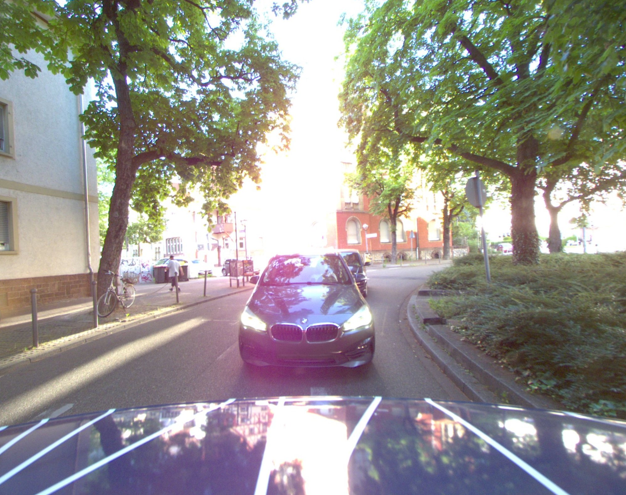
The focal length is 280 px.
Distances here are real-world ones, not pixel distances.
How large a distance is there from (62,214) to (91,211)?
3.50 ft

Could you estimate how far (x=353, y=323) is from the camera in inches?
138

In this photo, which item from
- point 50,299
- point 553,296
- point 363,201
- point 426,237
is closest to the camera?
point 553,296

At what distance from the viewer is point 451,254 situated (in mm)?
33880

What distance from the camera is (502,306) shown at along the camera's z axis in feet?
12.4

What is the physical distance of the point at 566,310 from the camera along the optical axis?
11.6 ft

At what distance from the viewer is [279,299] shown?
397 centimetres

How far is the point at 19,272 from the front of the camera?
26.2ft

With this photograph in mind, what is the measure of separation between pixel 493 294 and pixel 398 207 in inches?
887

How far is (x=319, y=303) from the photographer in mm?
3786

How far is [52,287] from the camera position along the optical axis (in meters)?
8.80

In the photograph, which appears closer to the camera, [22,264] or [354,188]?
[22,264]

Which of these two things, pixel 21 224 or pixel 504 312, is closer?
pixel 504 312

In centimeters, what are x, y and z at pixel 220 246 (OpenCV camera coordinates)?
(-1445, -11, 4242)

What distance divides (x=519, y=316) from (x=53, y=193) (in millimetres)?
13009

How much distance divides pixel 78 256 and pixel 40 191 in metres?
2.51

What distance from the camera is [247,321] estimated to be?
3.55 meters

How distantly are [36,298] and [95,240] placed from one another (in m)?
2.88

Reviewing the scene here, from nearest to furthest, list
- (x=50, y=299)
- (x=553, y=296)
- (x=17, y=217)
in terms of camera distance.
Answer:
(x=553, y=296) < (x=17, y=217) < (x=50, y=299)

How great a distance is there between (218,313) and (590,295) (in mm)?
7600

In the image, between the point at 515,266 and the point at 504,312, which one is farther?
the point at 515,266

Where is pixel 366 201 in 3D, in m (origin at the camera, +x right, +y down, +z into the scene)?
(5.13, -4.57, 29.36)

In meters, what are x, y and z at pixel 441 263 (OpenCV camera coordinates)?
(11.41, 1.47, 27.06)
